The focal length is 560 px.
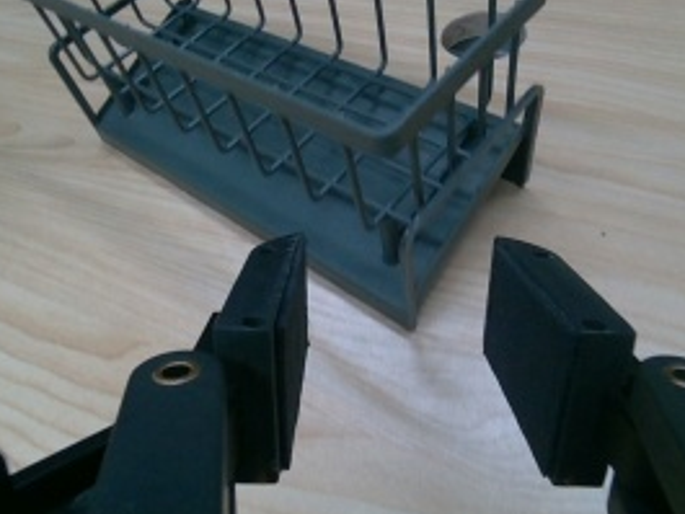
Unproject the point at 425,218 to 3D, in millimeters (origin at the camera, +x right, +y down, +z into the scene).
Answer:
(31, -14, 207)

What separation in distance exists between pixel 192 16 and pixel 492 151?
20.1cm

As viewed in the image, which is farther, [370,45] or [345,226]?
[370,45]

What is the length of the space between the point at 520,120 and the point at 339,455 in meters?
0.153

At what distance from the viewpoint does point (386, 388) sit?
0.217 meters

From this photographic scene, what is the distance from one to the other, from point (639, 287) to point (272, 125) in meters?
0.182

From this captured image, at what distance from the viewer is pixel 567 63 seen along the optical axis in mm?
308

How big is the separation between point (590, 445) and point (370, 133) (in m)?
0.102

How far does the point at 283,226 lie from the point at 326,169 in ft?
0.107

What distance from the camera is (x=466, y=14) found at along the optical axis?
0.353 metres

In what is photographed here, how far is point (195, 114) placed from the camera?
299mm

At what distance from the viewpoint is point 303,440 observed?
0.211 m

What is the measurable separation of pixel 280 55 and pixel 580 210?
0.166 meters

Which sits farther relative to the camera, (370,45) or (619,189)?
(370,45)

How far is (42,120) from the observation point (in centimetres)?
36.6

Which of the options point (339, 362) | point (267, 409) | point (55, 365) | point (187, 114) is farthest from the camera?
point (187, 114)

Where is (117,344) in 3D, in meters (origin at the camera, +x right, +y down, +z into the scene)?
(-0.100, 0.039, 0.252)

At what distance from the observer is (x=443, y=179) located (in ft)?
0.725

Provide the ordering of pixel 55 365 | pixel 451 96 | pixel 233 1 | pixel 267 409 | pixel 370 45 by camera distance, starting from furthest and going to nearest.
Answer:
pixel 233 1, pixel 370 45, pixel 55 365, pixel 451 96, pixel 267 409

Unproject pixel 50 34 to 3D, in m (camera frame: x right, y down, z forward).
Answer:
(-0.221, -0.169, 0.430)

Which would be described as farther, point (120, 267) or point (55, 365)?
point (120, 267)

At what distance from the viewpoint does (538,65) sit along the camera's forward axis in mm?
311

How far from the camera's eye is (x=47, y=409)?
239mm
